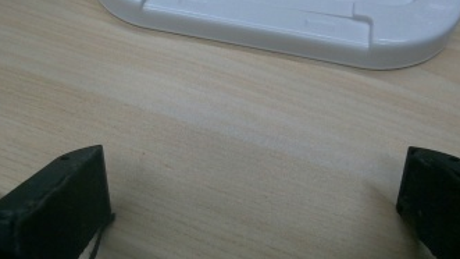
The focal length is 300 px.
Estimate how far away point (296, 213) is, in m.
0.097
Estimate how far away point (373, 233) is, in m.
0.094
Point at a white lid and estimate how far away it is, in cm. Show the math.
Pixel: (366, 18)
Edges: (124, 19), (457, 19)
Apparent size = 457 - 124 = 333 px
True size ≈ 13.8 cm
Distance = focal length · true size / apparent size = 300 · 13.8 / 333 = 12.4 cm
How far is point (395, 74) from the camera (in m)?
0.122
